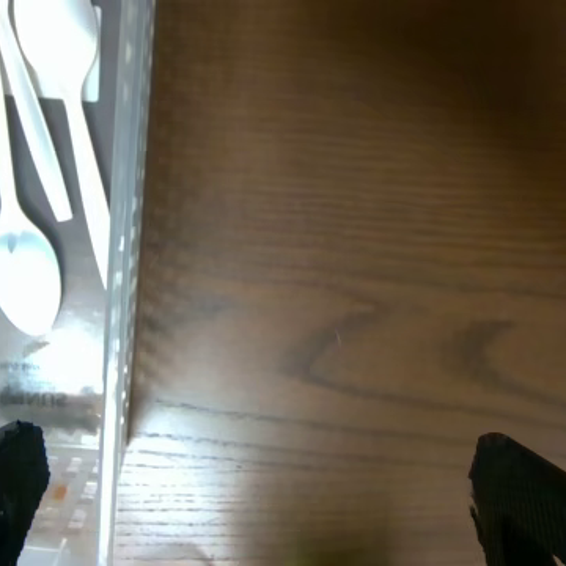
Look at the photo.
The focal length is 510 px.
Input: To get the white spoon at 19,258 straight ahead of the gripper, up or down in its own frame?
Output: Down
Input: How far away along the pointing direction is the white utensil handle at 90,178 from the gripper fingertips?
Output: 18 centimetres
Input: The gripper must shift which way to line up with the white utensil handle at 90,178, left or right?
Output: Left
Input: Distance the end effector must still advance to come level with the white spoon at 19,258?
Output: 17 centimetres
